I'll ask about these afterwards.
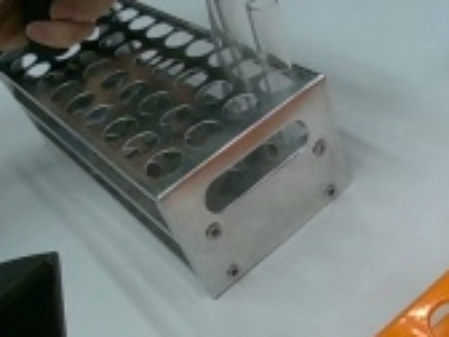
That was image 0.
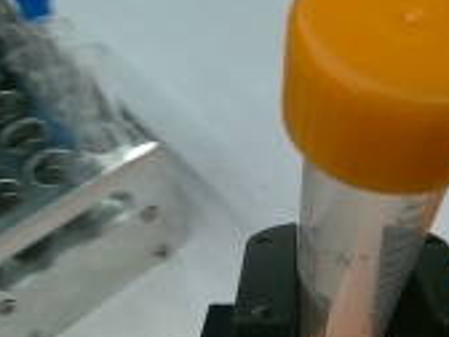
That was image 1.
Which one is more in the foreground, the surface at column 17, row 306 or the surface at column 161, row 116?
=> the surface at column 17, row 306
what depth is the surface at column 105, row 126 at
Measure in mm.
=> 251 millimetres
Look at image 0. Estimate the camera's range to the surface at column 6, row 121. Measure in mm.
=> 519 millimetres
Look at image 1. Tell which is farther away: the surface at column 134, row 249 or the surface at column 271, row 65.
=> the surface at column 271, row 65
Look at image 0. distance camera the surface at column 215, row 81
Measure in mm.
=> 308 millimetres
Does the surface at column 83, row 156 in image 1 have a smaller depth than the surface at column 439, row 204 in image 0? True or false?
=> true
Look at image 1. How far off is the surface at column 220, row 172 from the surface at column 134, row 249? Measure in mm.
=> 75 millimetres
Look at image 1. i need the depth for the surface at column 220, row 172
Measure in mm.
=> 327 millimetres
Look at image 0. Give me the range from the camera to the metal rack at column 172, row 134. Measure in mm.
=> 284 millimetres
